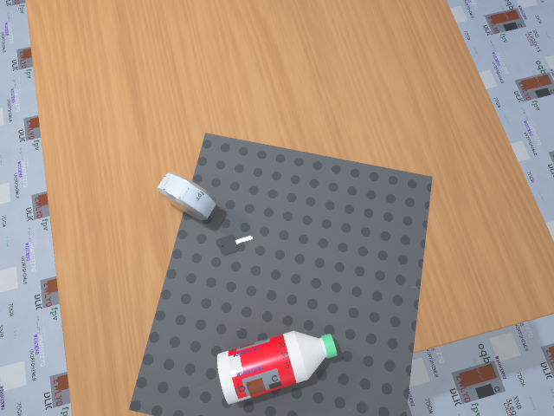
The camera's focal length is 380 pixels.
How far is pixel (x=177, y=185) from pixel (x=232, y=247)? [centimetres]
13.0
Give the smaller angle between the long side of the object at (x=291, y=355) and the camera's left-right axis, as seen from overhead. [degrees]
16
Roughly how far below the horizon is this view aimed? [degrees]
75
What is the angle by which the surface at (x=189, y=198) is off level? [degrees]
24
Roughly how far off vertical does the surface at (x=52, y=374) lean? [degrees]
90
